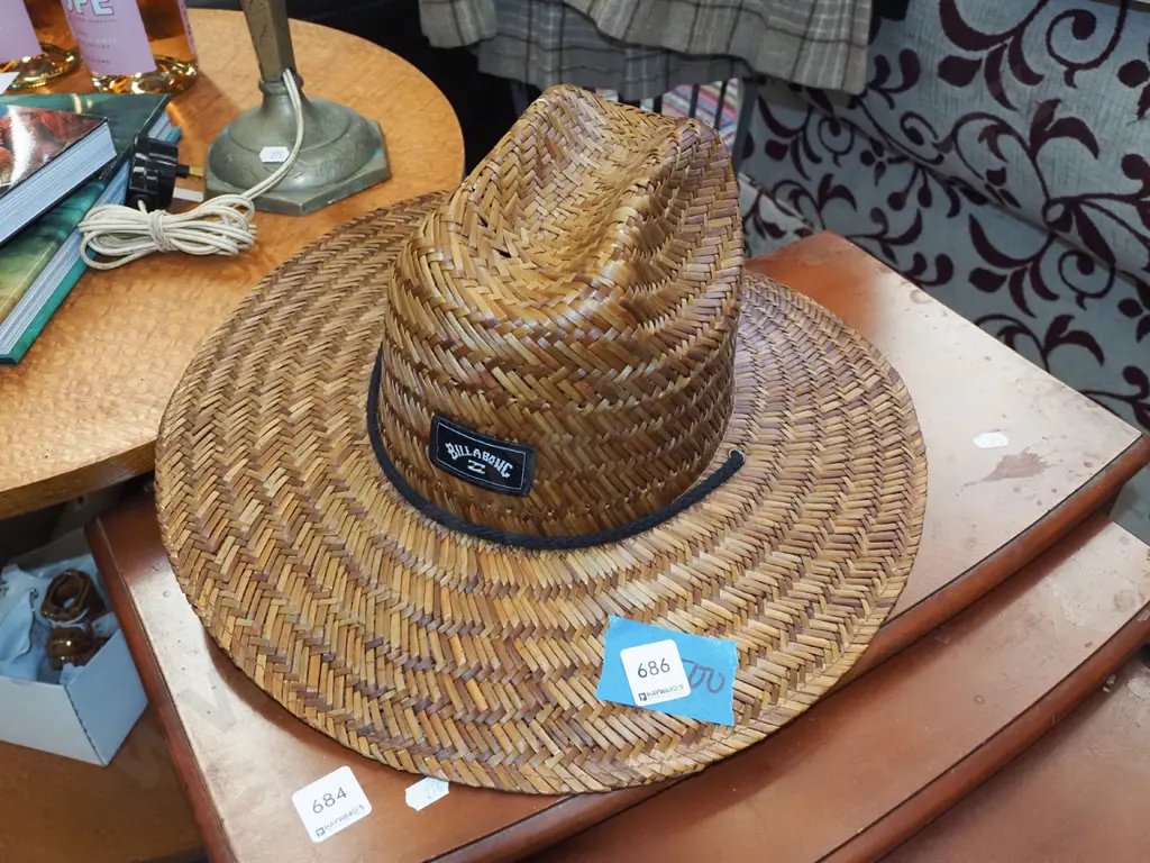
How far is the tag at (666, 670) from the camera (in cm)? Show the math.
Edges: (602, 655), (734, 682)
Actual span ≈ 6.5 cm
Span in pixels = √((734 − 602)² + (682 − 655)²) = 135 px
Focal length ≈ 1060 px
Distance = focal length × actual span / span in pixels = 1060 × 6.5 / 135 = 51.0 cm
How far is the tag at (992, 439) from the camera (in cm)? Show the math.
Edges: (973, 442), (1007, 437)
Actual span ≈ 2.2 cm
Span in pixels = √((1007 − 973)² + (442 − 437)²) = 34 px
Distance = focal length × actual span / span in pixels = 1060 × 2.2 / 34 = 68.6 cm
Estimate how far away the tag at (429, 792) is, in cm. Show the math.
Edges: (406, 804), (447, 781)
Actual span ≈ 2.2 cm
Span in pixels = √((447 − 406)² + (804 − 781)²) = 47 px
Distance = focal length × actual span / span in pixels = 1060 × 2.2 / 47 = 49.6 cm
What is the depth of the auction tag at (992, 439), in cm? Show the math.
Edges: (973, 443), (1007, 437)
Actual span ≈ 2.2 cm
Span in pixels = √((1007 − 973)² + (443 − 437)²) = 35 px
Distance = focal length × actual span / span in pixels = 1060 × 2.2 / 35 = 66.6 cm
